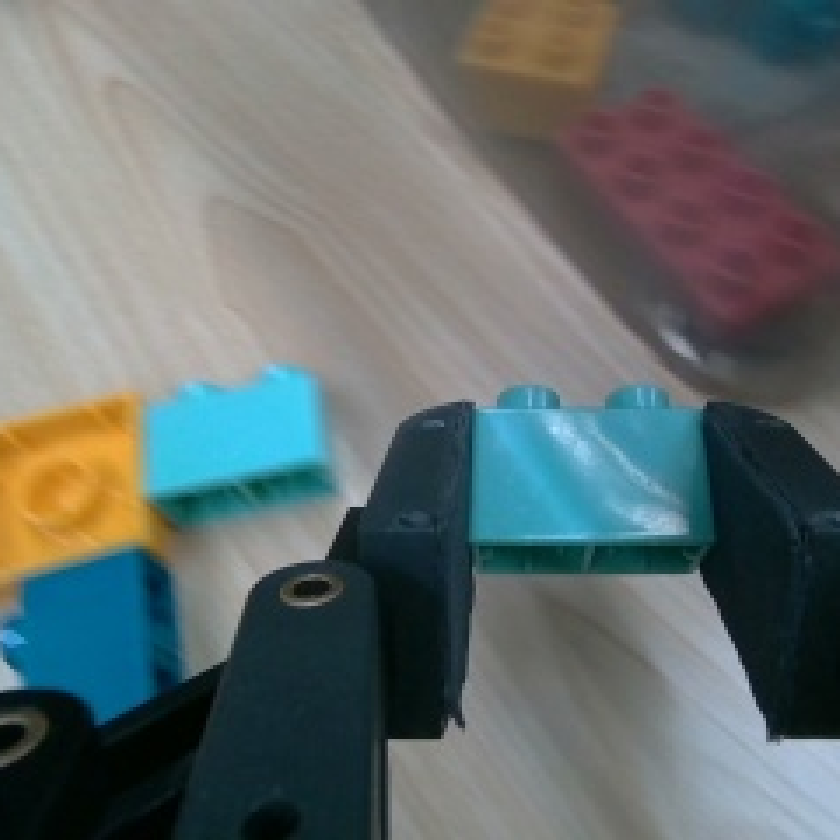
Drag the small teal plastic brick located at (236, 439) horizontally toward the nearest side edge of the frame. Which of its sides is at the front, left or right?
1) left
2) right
1
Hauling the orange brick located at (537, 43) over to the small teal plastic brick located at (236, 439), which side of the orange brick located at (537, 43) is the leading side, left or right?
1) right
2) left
2
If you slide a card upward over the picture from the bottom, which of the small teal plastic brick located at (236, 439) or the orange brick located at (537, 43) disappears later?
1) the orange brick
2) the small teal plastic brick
1
